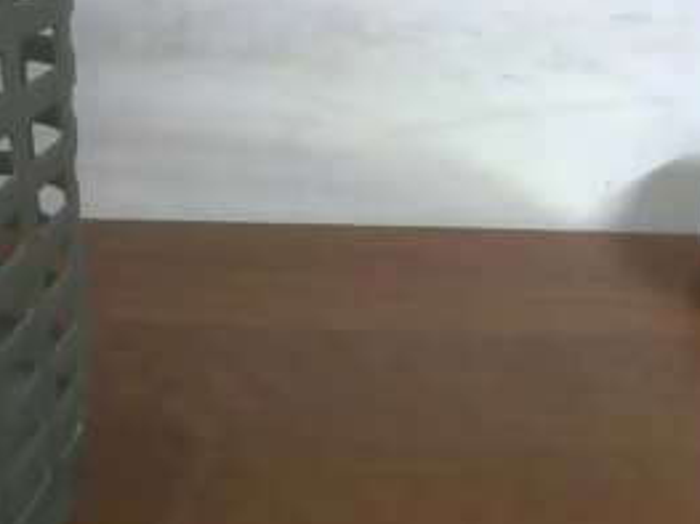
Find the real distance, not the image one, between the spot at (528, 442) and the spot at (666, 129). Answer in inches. They're about 11.6 in apart.
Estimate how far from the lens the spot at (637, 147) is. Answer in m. That's 0.603 m.
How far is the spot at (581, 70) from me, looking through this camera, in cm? 58.5 cm or so.
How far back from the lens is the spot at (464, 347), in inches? The depth is 18.8 in.
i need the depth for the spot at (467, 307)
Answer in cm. Close to 52.0 cm.
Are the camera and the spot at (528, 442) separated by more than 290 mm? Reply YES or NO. YES
